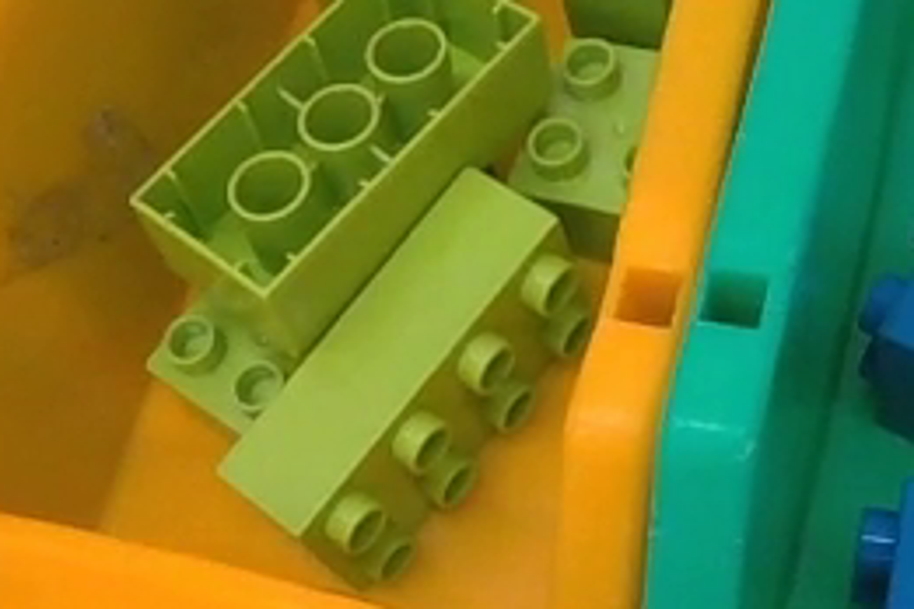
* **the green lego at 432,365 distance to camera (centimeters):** 21
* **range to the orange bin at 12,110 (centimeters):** 21
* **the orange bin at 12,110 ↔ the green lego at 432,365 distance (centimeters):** 8
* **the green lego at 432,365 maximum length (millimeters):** 62
